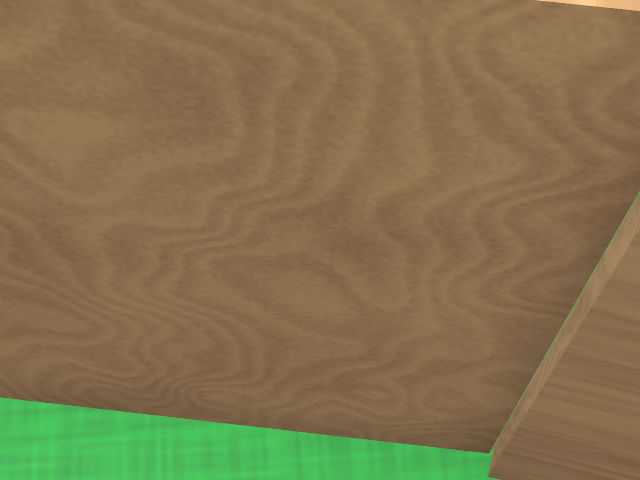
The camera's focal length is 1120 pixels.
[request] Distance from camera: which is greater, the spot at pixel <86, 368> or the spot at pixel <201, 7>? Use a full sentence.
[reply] Between the spot at pixel <86, 368> and the spot at pixel <201, 7>, the more distant from the lens is the spot at pixel <86, 368>.
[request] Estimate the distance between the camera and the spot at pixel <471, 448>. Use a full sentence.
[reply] In this image, the depth of the spot at pixel <471, 448> is roughly 0.489 meters.
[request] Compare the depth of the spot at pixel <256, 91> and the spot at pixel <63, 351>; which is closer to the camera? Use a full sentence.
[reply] Out of the spot at pixel <256, 91> and the spot at pixel <63, 351>, closest to the camera is the spot at pixel <256, 91>.
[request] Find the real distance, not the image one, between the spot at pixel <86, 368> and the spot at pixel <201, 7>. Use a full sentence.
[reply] The real-world distance between the spot at pixel <86, 368> and the spot at pixel <201, 7> is approximately 0.246 meters.
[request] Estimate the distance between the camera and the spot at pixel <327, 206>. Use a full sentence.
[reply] The spot at pixel <327, 206> appears at a camera distance of 0.308 meters.
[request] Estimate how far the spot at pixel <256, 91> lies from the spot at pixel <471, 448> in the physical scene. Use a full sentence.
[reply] As the crow flies, the spot at pixel <471, 448> to the spot at pixel <256, 91> is 0.271 meters.
